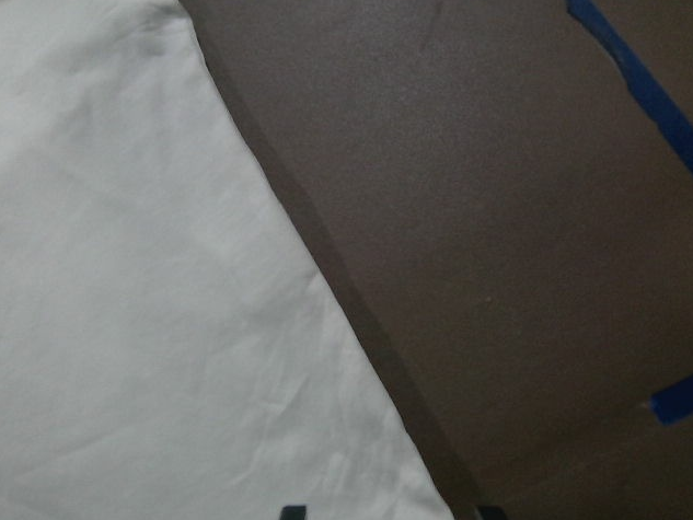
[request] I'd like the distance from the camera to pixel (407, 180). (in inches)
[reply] 7.8 in.
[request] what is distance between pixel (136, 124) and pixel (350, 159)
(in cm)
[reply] 10.4 cm.
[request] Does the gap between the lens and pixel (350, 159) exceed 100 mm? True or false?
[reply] True.
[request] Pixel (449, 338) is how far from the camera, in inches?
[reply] 7.1 in.
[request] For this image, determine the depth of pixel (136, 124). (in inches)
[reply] 9.1 in.
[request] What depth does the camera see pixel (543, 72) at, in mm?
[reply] 195 mm.
